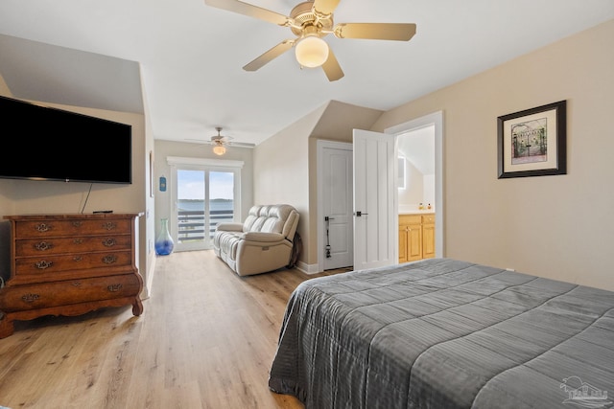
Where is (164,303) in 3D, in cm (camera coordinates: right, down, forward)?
(-153, 106, 277)

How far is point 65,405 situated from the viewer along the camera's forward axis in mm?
1375

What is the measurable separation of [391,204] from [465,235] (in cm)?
113

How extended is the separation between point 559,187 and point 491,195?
19.6 inches

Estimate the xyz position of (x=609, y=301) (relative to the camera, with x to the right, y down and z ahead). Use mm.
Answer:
(1314, 421, 1118)

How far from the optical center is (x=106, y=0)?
1.62 meters

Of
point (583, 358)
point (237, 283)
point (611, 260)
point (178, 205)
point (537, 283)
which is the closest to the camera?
point (583, 358)

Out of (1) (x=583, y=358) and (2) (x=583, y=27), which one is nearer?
(1) (x=583, y=358)

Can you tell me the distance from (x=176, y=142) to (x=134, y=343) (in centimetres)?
470

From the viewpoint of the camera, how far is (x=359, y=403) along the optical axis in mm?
930

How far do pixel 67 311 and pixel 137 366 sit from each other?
3.41 feet

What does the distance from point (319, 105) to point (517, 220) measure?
2596 millimetres

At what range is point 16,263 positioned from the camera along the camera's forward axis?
2.05m

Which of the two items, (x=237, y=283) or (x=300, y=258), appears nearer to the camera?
(x=237, y=283)

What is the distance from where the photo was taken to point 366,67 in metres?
2.52

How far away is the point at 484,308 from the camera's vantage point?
41.1 inches

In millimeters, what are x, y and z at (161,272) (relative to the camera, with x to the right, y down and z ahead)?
(-2249, 1054, 3984)

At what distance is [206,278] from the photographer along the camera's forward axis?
12.1 ft

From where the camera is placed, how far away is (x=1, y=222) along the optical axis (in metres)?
2.35

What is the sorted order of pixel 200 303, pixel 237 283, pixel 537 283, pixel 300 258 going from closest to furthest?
1. pixel 537 283
2. pixel 200 303
3. pixel 237 283
4. pixel 300 258

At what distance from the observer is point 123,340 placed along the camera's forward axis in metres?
2.03

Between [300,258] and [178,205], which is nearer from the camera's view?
[300,258]

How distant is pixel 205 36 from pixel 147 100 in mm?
1663
